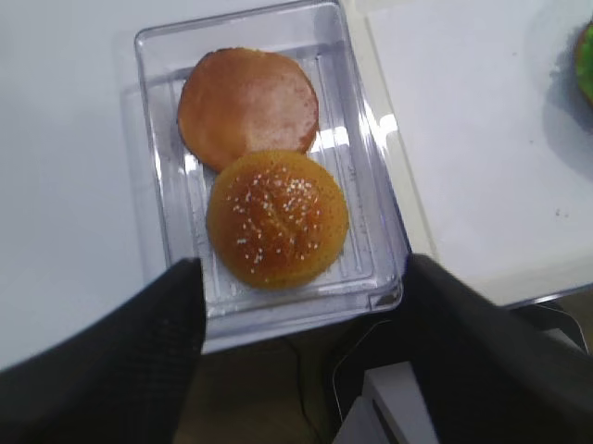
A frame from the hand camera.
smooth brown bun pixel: (246, 107)
